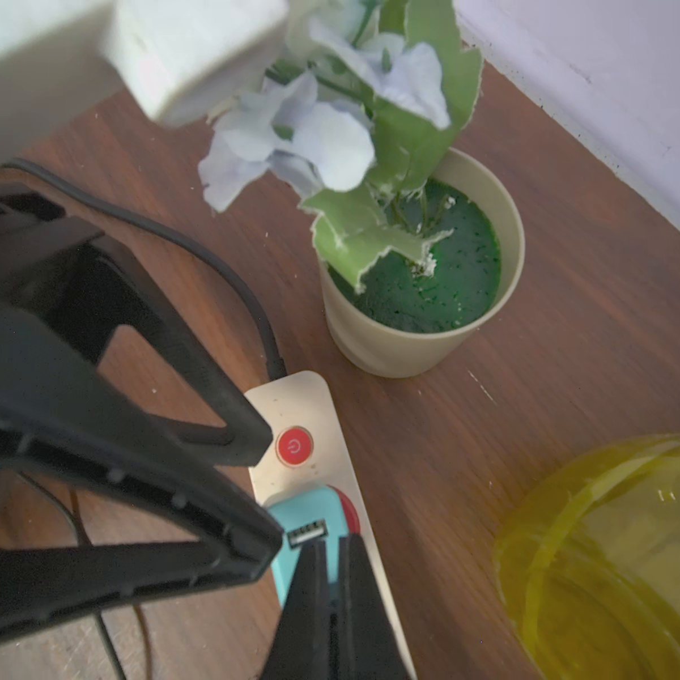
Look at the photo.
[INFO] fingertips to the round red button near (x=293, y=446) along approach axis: 3in
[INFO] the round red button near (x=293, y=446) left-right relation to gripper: Left
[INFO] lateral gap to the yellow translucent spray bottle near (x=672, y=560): Right 4in
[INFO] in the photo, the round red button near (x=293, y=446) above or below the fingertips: Above
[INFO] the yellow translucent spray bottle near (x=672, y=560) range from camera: 5in
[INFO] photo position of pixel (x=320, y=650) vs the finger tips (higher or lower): Lower
